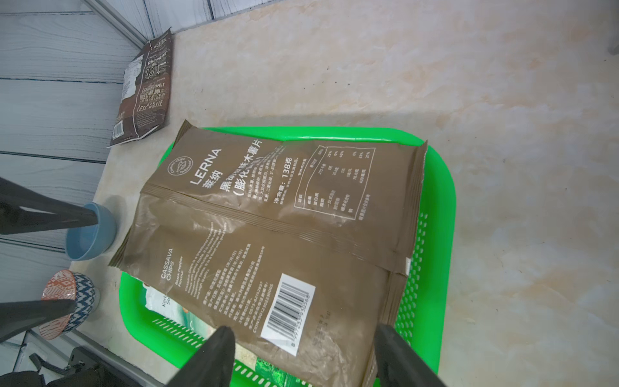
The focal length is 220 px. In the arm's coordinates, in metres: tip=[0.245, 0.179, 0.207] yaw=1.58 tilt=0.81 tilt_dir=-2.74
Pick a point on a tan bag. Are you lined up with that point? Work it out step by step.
Tan bag: at (274, 230)
Spot straight below the gripper: (342, 306)
Gap right in the picture ≈ -0.061 m
Gap up in the picture ≈ 0.056 m
Picture right, in the arm's axes = (cos(yaw), sin(yaw)) = (cos(1.58), sin(1.58)) = (-0.009, 1.000)
Picture up, in the arm's axes = (-sin(yaw), cos(yaw)) = (-1.000, -0.009)
Move = gap right · picture right + gap up · picture up = -0.061 · (-0.009, 1.000) + 0.056 · (-1.000, -0.009) = (-0.055, -0.062) m
Target = tip + move = (0.245, 0.179) + (-0.055, -0.062) = (0.190, 0.117) m
Distance to move = √((-0.055)² + (-0.062)²) = 0.083 m
Lined up (within 0.02 m)? 0.083 ≥ 0.02, so no
